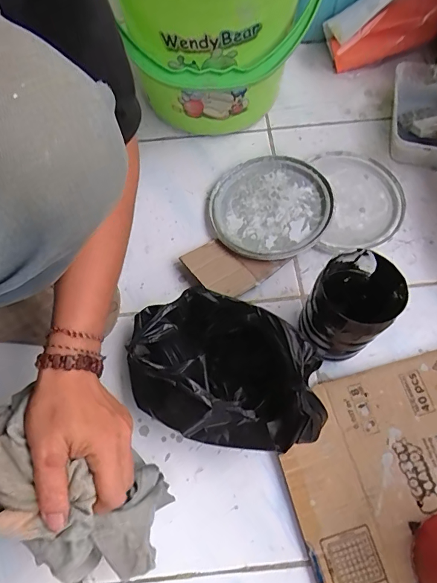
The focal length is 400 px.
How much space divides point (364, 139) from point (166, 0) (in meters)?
0.371

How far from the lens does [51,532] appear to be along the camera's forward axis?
0.304m

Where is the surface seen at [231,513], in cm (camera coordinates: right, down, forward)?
(1.5, 24.9, 45.2)

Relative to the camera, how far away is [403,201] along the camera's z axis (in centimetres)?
60.4

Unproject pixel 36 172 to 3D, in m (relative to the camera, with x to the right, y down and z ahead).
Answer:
(-0.080, -0.052, 0.178)

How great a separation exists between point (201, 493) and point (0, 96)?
433 mm

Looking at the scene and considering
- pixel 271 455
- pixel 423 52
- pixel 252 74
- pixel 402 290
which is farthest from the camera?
pixel 423 52

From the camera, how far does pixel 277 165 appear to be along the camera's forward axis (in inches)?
24.58

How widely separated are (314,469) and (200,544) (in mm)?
149

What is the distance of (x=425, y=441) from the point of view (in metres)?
0.471

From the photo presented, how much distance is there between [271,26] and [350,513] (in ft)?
1.924

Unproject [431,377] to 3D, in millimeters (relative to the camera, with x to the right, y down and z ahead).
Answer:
(262, 106, 497)

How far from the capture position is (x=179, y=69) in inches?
21.28

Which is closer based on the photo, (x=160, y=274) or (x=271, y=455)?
(x=271, y=455)

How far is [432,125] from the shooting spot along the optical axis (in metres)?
0.657

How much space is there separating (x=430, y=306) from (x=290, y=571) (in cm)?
36.8

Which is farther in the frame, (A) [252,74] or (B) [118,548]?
(A) [252,74]

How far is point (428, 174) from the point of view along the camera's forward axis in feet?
2.073

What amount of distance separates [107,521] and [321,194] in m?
0.485

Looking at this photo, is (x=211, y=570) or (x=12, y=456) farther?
(x=211, y=570)

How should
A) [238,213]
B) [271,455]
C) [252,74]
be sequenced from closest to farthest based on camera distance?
[271,455] → [252,74] → [238,213]

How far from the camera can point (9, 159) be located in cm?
17.2

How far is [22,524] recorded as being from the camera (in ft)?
0.988
